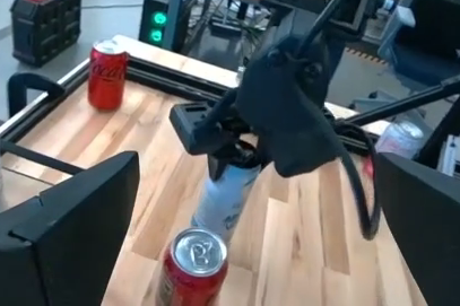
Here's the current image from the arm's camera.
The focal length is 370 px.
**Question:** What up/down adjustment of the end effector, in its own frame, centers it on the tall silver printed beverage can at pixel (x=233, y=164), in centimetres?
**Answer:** 13.1 cm down.

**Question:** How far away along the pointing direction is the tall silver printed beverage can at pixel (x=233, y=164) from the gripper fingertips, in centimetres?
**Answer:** Approximately 24.0 cm.

